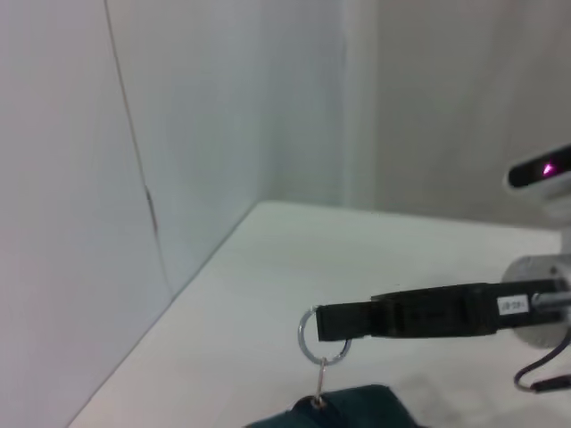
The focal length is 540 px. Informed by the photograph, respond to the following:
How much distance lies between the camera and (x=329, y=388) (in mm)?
520

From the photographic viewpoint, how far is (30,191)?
0.404 metres

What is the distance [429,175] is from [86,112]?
110.9 centimetres

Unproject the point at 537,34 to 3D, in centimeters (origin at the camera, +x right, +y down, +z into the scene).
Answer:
(56.6, -40.1, 120.6)

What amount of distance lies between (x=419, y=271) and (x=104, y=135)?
1.347ft

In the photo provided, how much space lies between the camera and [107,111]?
0.466 metres

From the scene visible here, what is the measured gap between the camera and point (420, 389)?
51.5 cm

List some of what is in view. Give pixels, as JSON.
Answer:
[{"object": "ring", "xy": [302, 336]}]

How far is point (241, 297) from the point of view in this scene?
645mm

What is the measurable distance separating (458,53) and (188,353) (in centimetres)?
100.2

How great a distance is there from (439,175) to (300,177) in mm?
572

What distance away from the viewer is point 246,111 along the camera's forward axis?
720 millimetres

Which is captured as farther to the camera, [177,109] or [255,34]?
[255,34]

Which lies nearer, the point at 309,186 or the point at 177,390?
the point at 177,390

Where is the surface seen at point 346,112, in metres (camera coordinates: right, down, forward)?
(0.142, -0.221, 1.158)

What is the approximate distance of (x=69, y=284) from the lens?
1.506 ft

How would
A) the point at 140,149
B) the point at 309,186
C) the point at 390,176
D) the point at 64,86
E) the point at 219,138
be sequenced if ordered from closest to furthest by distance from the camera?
the point at 64,86 → the point at 140,149 → the point at 219,138 → the point at 309,186 → the point at 390,176

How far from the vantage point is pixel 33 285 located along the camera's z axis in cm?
42.2
